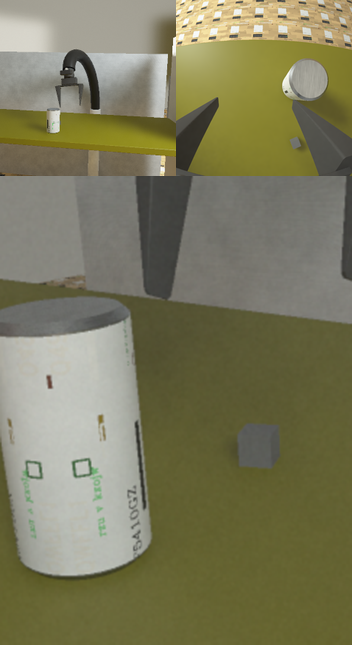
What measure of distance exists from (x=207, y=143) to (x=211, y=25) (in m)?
1.153

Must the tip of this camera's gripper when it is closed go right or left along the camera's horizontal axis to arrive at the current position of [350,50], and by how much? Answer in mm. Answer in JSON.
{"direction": "right", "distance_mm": 275}

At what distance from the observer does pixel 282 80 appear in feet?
0.972

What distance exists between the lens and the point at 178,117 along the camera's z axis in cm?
30.7

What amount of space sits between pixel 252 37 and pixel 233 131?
897 millimetres

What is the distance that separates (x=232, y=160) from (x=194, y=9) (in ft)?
5.250

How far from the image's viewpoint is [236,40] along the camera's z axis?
0.313 meters

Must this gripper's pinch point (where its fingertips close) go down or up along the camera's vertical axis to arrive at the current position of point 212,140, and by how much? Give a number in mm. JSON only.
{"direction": "down", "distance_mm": 126}

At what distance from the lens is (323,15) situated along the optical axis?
0.976 meters

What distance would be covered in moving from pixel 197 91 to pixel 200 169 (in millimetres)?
258

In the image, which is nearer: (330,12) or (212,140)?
(212,140)

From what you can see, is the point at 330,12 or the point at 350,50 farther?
the point at 330,12

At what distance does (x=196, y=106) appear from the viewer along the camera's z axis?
0.305m

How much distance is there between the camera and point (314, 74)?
0.565 ft

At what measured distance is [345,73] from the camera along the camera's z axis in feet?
0.941

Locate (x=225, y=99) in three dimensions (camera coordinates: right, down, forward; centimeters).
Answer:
(-10.0, 3.1, 30.2)

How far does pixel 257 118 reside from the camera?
0.293m

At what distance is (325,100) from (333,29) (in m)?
1.052

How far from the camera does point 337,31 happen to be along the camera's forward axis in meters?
0.954

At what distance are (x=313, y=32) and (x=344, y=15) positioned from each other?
0.521 meters

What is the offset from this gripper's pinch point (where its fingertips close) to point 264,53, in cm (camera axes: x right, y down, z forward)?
(1.3, -11.1, 13.9)

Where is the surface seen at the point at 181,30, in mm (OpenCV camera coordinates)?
(-940, -671, 1067)

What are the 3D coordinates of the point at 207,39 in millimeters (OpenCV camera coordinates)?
(-548, -475, 1027)

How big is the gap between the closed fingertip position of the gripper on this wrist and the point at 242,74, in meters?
0.154
